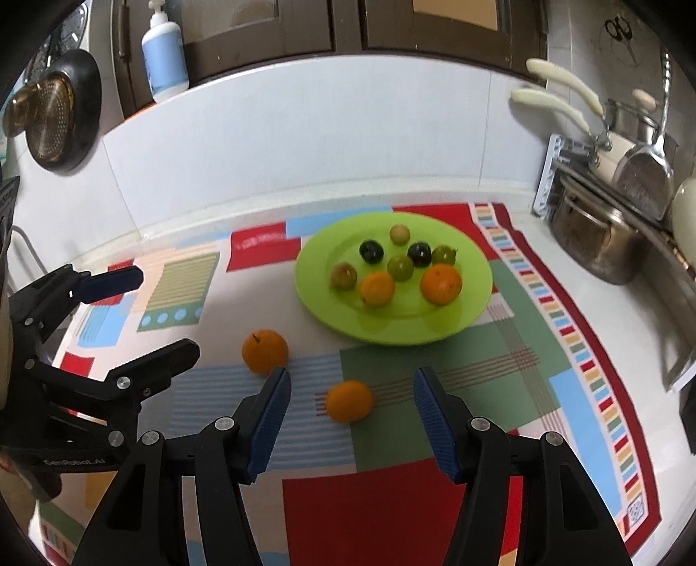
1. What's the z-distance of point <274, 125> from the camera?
11.1in
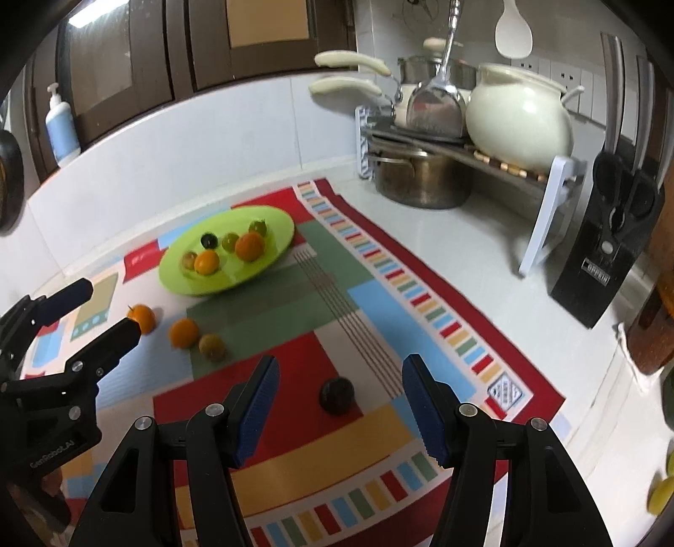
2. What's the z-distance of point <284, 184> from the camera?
18.3in
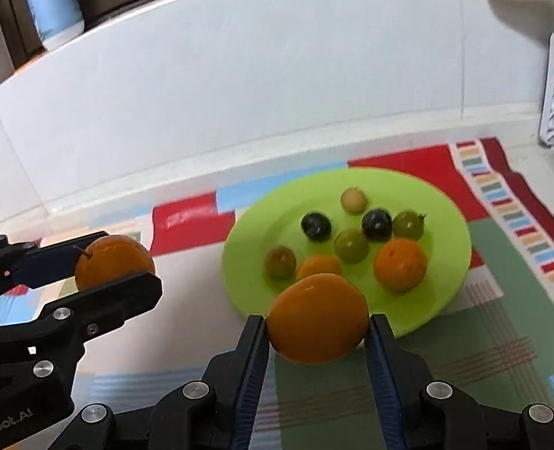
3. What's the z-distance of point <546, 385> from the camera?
6.4in
